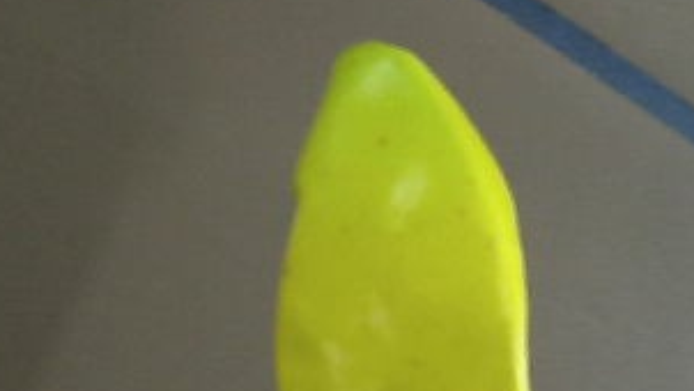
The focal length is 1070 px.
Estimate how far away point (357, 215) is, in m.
0.166
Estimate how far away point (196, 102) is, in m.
0.276
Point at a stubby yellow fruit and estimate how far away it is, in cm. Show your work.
Position in the image: (405, 364)
Endpoints: (278, 366), (525, 349)
Apparent size = √((525 - 278)² + (366 - 349)²) = 248 px
Real size ≈ 3.8 cm
Distance = focal length · real size / apparent size = 1070 · 3.8 / 248 = 16.4 cm
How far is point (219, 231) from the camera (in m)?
0.276
